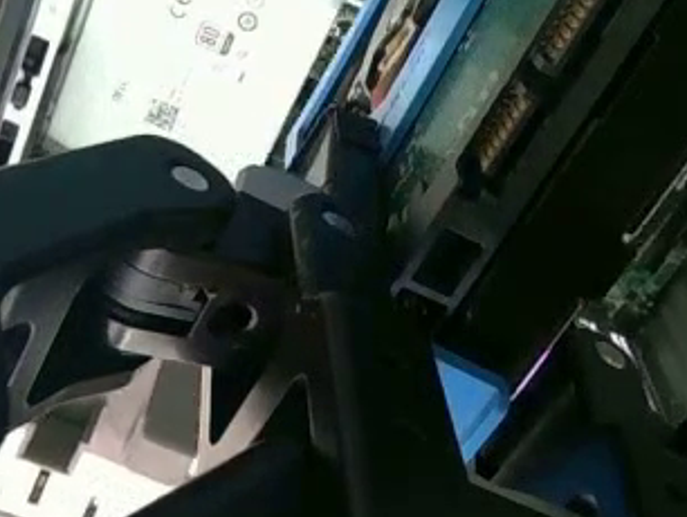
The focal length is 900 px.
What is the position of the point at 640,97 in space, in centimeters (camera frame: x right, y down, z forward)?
(3.6, -2.0, 10.8)

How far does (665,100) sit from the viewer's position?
10.7cm

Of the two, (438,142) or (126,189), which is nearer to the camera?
(126,189)

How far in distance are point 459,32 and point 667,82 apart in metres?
0.04

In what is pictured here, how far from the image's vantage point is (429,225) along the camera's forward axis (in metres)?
0.12

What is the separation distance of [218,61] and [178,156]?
0.21m

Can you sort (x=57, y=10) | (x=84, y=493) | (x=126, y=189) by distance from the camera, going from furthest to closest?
(x=84, y=493) > (x=57, y=10) > (x=126, y=189)

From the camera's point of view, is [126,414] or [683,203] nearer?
[683,203]

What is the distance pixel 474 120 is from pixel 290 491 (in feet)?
0.20

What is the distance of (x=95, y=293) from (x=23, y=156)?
23.8 cm

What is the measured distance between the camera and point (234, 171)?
0.33 metres

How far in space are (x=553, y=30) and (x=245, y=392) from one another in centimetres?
5.8

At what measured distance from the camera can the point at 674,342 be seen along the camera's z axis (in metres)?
0.48

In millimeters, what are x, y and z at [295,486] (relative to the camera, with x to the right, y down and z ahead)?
(-4, 21, 81)

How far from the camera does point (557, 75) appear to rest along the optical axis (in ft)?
0.36

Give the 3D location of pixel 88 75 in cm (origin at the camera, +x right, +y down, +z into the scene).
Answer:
(-8.9, -6.4, 31.4)

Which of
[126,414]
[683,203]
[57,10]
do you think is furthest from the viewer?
[126,414]

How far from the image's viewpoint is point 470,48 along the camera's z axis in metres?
0.14

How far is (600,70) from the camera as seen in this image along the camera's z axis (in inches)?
4.20

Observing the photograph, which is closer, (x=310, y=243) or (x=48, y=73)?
(x=310, y=243)

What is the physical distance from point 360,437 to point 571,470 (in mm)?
39

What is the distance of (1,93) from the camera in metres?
0.31

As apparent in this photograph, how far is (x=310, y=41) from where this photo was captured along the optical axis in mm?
306
